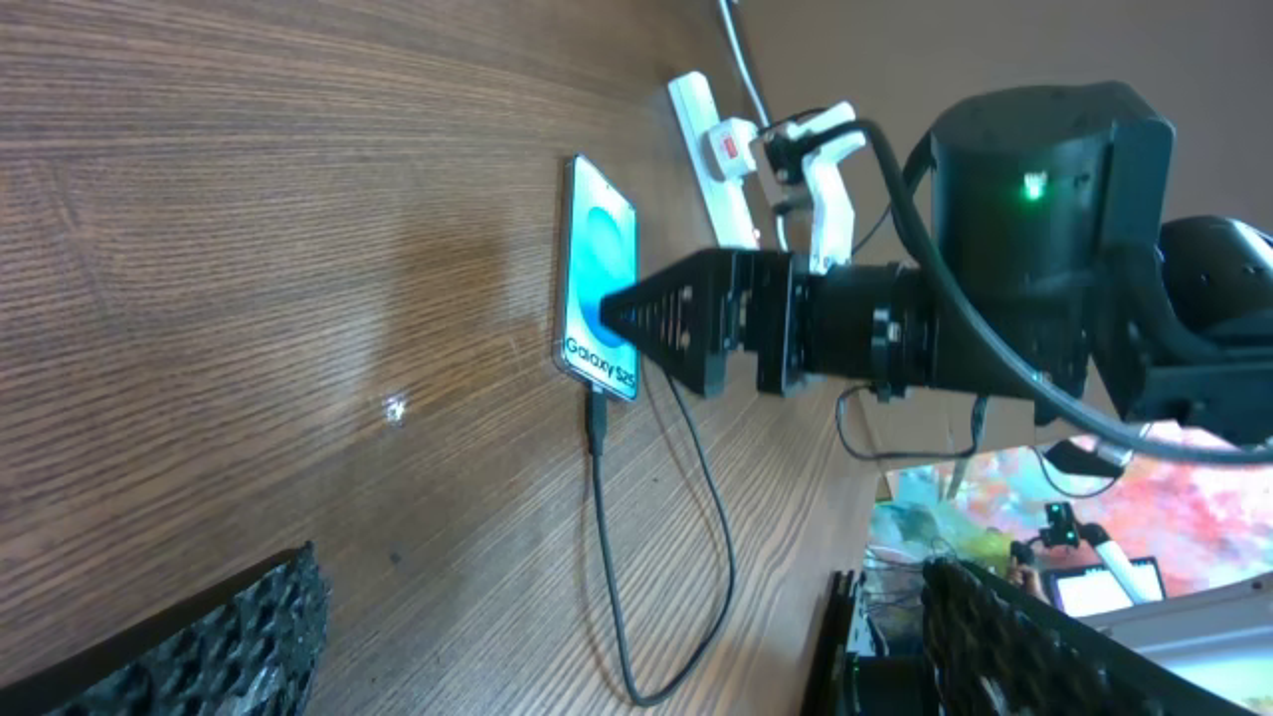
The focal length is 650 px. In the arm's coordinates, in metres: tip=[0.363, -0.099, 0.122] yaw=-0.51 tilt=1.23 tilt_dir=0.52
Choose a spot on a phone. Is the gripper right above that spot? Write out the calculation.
Phone: pixel (593, 355)
Where the gripper would land: (180, 628)
Offset right in the picture ≈ 0.166 m
Offset up in the picture ≈ 0.156 m
Picture right, in the arm's axes = (cos(yaw), sin(yaw)) = (cos(-0.51), sin(-0.51)) = (0.873, -0.488)
Picture up, in the arm's axes = (-sin(yaw), cos(yaw)) = (0.488, 0.873)
Move = offset right * picture right + offset up * picture up = 0.166 * (0.873, -0.488) + 0.156 * (0.488, 0.873) = (0.221, 0.055) m
Goal = tip + move = (0.363, -0.099) + (0.221, 0.055) = (0.584, -0.044) m
Distance to move = sqrt(0.221^2 + 0.055^2) = 0.228 m
Lined up (within 0.02 m)? 0.228 >= 0.02, so no
